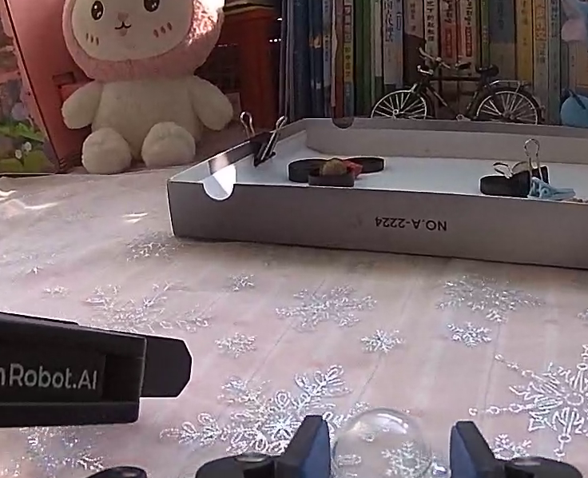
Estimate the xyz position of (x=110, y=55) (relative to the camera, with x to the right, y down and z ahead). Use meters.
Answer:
(-0.179, -0.176, 0.537)

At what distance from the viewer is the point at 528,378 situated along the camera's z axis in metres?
0.199

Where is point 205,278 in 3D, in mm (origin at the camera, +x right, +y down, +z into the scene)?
(-46, 20, 307)

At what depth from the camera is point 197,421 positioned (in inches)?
7.75

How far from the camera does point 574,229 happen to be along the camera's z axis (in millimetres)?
268

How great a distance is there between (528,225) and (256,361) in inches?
5.85

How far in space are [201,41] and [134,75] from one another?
72 millimetres

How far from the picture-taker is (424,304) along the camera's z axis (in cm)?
25.8

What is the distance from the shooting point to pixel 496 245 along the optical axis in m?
0.288

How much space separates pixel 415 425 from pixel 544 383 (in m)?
0.054

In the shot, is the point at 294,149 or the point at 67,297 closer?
the point at 67,297

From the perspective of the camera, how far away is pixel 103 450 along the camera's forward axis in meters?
0.185

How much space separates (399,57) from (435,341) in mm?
461

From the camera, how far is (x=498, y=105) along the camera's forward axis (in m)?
0.561

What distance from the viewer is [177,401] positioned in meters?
0.209

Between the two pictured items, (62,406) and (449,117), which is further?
(449,117)

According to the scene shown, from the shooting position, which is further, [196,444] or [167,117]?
[167,117]
